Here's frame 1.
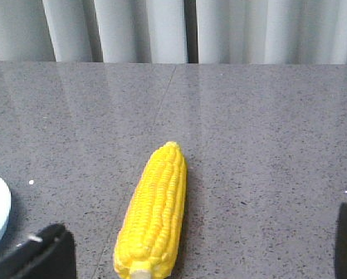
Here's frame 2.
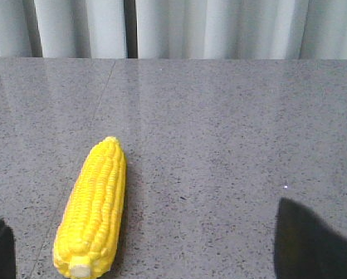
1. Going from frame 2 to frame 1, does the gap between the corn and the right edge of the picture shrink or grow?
shrink
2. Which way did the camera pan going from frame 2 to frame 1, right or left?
left
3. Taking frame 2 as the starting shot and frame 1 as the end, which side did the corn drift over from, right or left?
left
